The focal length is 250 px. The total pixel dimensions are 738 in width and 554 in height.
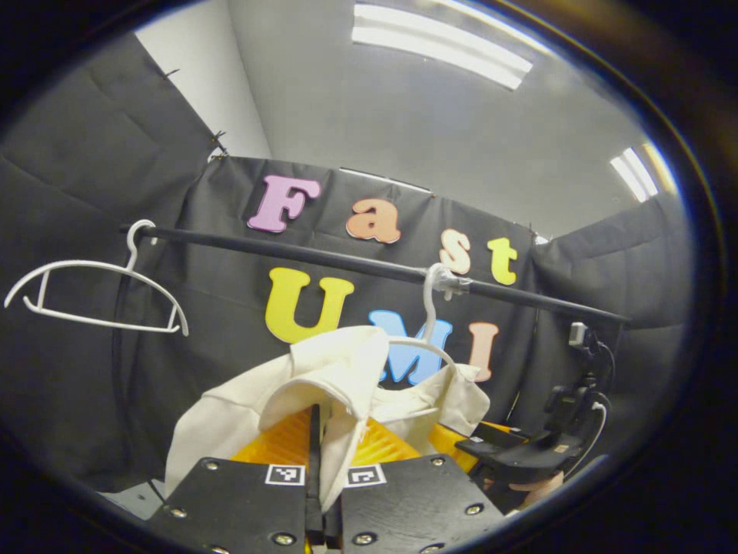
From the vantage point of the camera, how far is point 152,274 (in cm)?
69.0

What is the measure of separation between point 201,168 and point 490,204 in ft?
9.408

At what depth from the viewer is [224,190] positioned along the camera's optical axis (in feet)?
3.148

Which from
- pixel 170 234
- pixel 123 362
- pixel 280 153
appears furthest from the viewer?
pixel 280 153

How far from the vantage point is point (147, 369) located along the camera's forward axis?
23.32 inches

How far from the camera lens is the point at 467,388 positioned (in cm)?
31.8

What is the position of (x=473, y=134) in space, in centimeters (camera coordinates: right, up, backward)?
(105.6, 147.0, -177.1)

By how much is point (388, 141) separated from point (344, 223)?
1715 mm

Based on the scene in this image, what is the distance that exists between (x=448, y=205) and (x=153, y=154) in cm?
147.5

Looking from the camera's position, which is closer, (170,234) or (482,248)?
(170,234)

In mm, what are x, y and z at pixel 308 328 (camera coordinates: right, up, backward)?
(-213, -210, -847)

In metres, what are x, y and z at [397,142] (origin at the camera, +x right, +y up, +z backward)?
(0.351, 1.524, -2.143)

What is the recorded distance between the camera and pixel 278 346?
79.2 centimetres

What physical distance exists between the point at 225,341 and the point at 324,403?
803 millimetres

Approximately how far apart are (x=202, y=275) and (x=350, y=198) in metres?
0.767

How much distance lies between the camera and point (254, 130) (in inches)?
73.99

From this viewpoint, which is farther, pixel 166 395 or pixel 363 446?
pixel 166 395

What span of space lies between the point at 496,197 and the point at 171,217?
297.8cm

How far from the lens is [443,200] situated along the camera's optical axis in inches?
50.22

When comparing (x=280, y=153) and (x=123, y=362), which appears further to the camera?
(x=280, y=153)

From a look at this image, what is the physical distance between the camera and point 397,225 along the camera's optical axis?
3.705 feet

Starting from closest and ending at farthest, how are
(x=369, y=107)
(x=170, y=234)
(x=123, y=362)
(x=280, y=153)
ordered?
(x=170, y=234)
(x=123, y=362)
(x=369, y=107)
(x=280, y=153)

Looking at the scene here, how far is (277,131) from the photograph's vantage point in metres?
2.187
